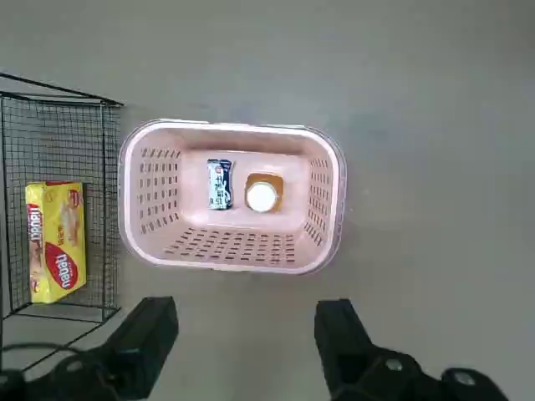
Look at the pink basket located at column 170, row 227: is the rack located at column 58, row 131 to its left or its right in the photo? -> left
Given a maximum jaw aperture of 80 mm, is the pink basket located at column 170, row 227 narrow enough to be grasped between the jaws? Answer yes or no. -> no
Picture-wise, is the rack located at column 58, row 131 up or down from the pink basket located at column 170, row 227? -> up
